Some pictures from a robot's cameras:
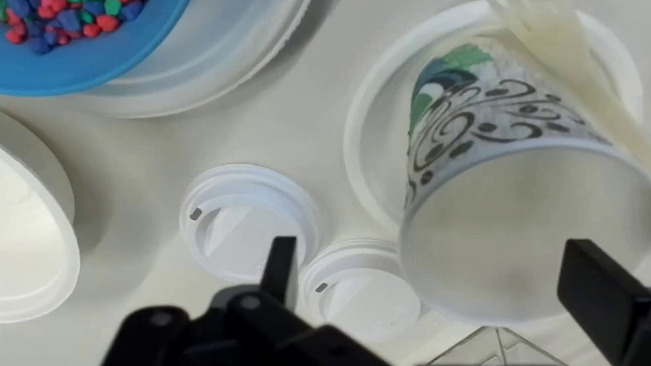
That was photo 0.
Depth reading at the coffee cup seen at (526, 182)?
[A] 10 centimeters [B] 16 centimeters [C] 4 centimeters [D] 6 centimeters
B
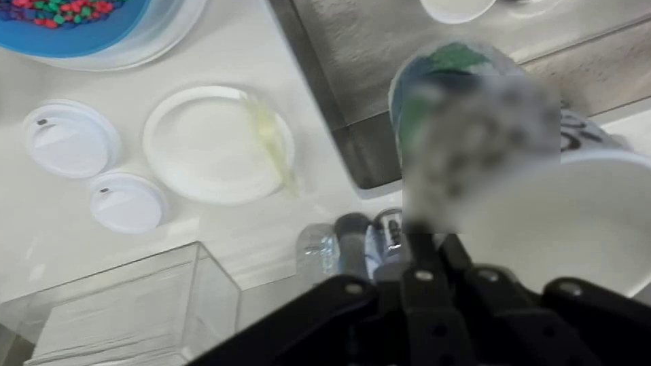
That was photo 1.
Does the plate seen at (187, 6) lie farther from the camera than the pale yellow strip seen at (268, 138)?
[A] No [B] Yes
A
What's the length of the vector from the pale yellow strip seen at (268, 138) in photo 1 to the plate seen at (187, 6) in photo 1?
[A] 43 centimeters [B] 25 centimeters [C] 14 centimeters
C
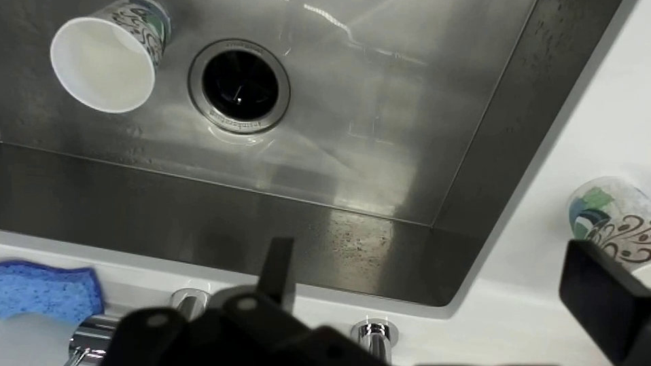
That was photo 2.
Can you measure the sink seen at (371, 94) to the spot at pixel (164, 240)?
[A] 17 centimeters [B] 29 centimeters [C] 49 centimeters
B
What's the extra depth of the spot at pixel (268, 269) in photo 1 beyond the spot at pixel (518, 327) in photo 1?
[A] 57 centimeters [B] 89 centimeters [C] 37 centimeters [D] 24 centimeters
A
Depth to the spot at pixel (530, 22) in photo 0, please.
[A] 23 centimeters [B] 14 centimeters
A
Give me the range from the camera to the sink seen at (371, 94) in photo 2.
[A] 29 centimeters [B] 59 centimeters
B
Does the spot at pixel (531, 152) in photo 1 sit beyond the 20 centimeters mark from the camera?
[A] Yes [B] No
B
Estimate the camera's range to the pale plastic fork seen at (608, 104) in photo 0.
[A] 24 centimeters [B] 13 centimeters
A
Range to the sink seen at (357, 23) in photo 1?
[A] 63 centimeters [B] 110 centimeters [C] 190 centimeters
A
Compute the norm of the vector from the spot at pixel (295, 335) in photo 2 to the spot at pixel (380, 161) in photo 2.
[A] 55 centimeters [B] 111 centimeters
A
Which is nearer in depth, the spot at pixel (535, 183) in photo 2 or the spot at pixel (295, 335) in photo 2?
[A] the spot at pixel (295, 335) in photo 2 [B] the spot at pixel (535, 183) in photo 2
A
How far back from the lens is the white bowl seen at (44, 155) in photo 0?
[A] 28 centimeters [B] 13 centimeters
A
